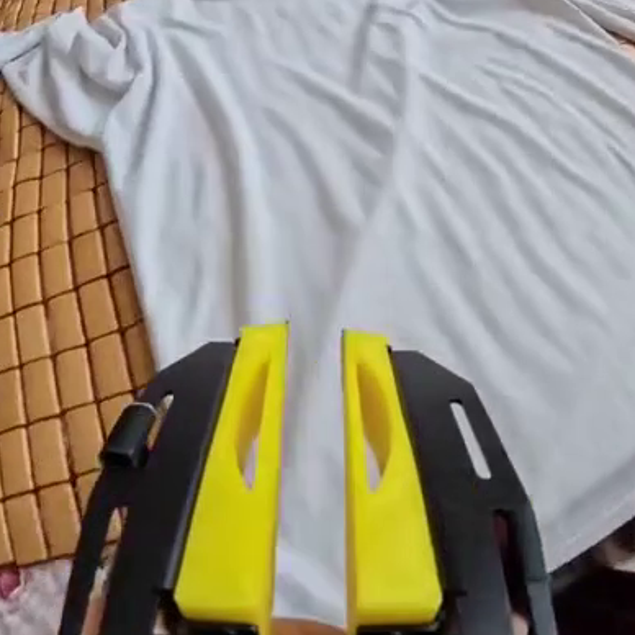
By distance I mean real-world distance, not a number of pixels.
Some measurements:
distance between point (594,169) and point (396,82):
18.4 cm
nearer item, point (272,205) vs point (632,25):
point (272,205)
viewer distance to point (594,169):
32.2 cm
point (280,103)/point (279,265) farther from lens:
point (280,103)
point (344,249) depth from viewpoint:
30.3 cm
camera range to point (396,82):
37.4 cm
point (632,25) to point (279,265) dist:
49.6 cm
